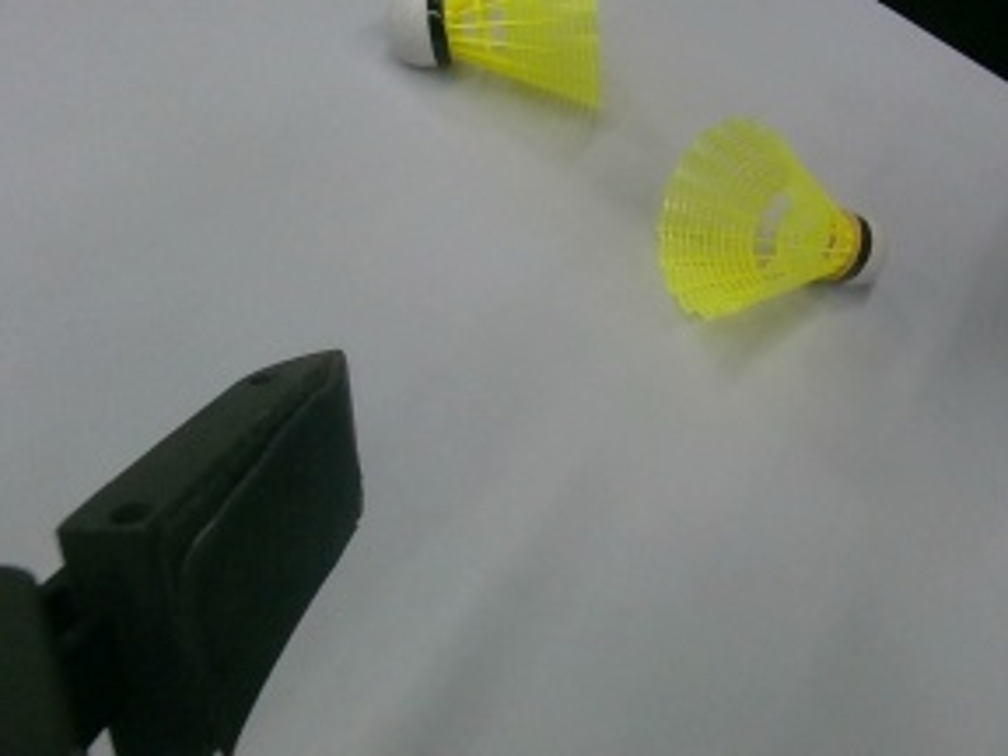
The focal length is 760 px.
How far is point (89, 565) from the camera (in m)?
0.060
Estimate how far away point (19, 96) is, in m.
0.235
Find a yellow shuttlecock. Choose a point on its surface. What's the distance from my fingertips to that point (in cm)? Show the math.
Where the fingertips would meet: at (678, 386), depth ≈ 11.4 cm
Yellow shuttlecock: at (512, 26), depth ≈ 27.5 cm
Forward = object depth - fingertip depth = 27.5 - 11.4 = 16.1 cm
Right of the fingertips ≈ -4.6 cm
Down from the fingertips ≈ -12.0 cm
Straight-line distance = √(forward² + right² + down²) = √(16.1² + (-4.6)² + (-12.0)²) = 20.6 cm
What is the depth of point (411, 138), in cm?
27.2
